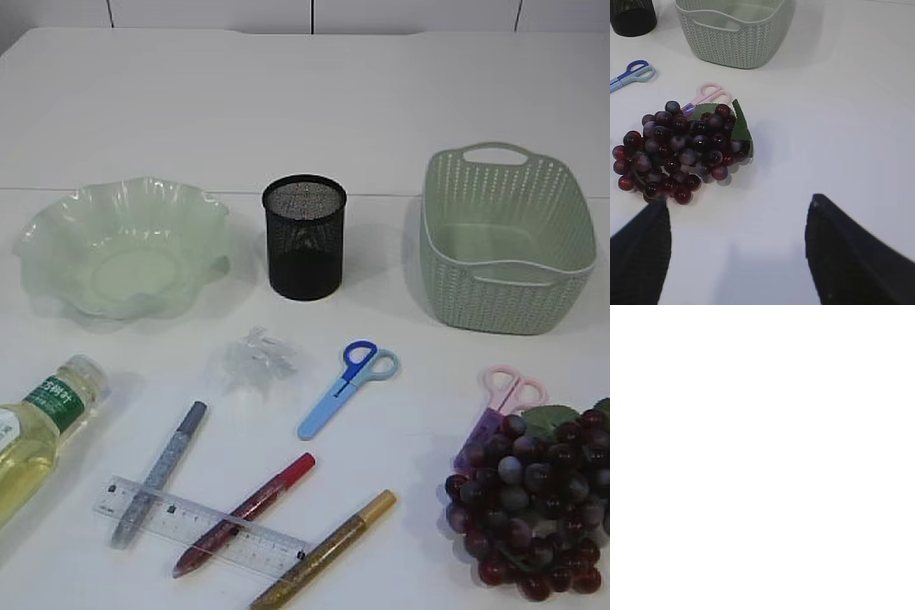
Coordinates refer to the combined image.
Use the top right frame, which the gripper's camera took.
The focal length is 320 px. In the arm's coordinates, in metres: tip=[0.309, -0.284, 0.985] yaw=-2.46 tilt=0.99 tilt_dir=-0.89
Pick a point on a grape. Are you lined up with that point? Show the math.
Grape: at (681, 151)
Spot straight below the gripper: (732, 287)
Error right in the picture ≈ -0.055 m
Error up in the picture ≈ 0.129 m
Picture right, in the arm's axes = (cos(yaw), sin(yaw)) = (cos(-2.46), sin(-2.46)) = (-0.777, -0.630)
Picture up, in the arm's axes = (-sin(yaw), cos(yaw)) = (0.630, -0.777)
Move = error right × picture right + error up × picture up = -0.055 × (-0.777, -0.630) + 0.129 × (0.630, -0.777) = (0.124, -0.066) m
Goal = tip + move = (0.309, -0.284) + (0.124, -0.066) = (0.433, -0.350) m
Length of the move = √(0.124² + (-0.066)²) = 0.140 m
Lined up (within 0.02 m)? 0.140 ≥ 0.02, so no
